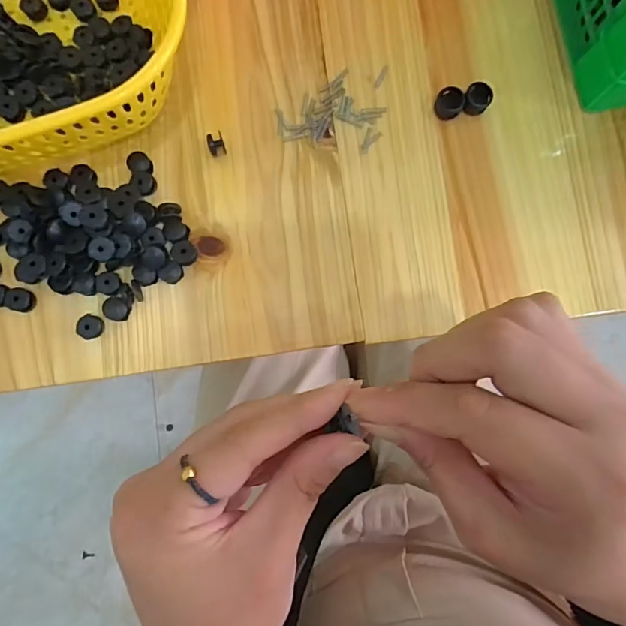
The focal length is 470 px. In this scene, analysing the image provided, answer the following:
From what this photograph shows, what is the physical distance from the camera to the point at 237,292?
0.276 metres

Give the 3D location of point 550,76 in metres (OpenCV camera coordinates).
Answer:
(0.151, -0.150, 0.296)

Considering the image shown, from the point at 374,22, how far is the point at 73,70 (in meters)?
0.186

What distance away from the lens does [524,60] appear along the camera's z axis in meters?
0.296

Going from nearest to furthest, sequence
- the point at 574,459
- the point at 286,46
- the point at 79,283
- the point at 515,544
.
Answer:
the point at 574,459 → the point at 515,544 → the point at 79,283 → the point at 286,46

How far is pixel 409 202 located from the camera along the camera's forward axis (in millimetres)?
286

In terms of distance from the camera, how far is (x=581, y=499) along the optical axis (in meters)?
0.125

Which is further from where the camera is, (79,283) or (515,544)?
(79,283)

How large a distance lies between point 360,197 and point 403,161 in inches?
1.38

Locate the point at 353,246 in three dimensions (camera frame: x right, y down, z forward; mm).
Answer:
(25, -40, 283)

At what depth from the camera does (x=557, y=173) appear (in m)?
0.290

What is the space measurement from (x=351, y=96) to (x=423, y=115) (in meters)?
0.047

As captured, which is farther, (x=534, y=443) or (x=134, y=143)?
(x=134, y=143)

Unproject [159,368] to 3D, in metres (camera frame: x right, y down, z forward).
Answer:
(-0.090, 0.032, 0.272)

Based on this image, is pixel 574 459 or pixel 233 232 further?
pixel 233 232

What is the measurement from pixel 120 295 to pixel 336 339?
127mm

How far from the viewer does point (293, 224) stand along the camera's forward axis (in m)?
0.282

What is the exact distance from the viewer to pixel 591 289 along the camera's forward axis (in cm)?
28.2

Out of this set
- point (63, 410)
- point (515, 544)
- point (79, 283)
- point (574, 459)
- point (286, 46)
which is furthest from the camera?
point (63, 410)

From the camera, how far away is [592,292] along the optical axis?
28.2 cm

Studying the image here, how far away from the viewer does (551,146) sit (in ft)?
0.955

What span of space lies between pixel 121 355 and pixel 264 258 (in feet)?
0.330

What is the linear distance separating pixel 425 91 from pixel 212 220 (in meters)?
0.156
